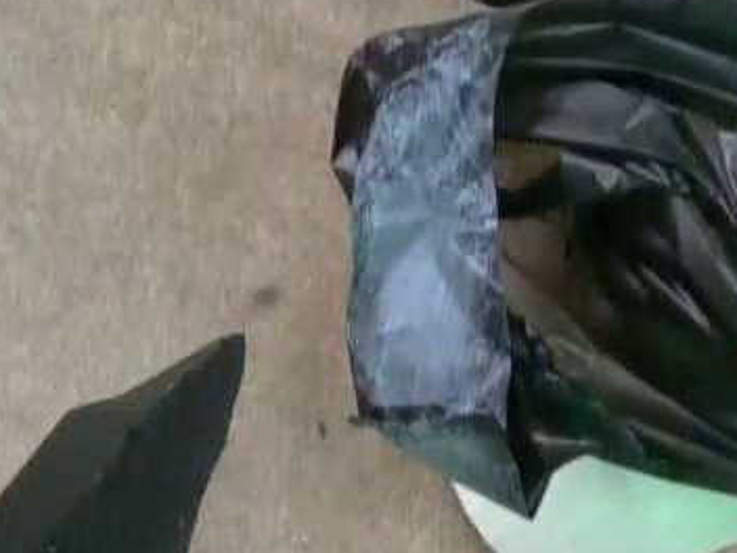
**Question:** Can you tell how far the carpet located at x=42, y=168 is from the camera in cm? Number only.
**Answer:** 46.5

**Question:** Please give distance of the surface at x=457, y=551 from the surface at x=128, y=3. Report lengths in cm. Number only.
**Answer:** 39.2

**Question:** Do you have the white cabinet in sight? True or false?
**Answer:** False

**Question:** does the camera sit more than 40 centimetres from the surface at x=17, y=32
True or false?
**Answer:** True

